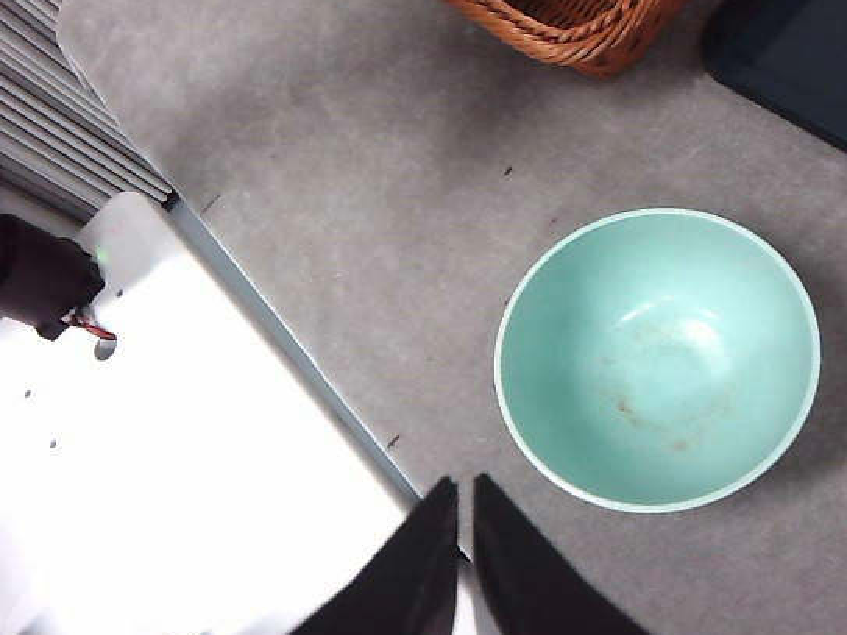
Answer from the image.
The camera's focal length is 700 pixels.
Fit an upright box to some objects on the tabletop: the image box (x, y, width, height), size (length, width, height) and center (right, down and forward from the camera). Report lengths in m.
1. mint green bowl: [494, 208, 326, 304], [0.121, 0.118, 0.048], [0.097, 0.021, 0.290] m

